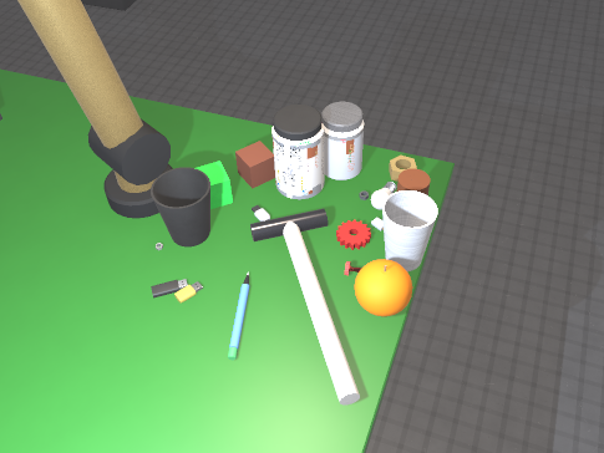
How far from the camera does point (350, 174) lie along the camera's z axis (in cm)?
100.5

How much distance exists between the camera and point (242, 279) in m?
0.887

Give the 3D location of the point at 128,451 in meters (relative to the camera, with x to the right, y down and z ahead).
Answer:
(-0.195, 0.253, 0.724)

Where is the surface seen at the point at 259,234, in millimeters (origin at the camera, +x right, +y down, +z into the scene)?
(-60, 12, 917)

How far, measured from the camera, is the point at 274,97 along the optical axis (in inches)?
86.87

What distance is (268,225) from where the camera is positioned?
3.017 feet

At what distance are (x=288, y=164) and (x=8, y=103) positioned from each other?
0.605m

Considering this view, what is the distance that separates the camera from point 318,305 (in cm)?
82.3

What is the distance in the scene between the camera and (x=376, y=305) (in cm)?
80.1

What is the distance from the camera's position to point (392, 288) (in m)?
0.794

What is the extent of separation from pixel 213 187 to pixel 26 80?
1.800 feet

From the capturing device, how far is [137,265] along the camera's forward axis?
909 millimetres

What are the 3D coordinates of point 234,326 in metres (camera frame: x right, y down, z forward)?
(-0.086, 0.128, 0.822)

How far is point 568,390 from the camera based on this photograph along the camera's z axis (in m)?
1.435
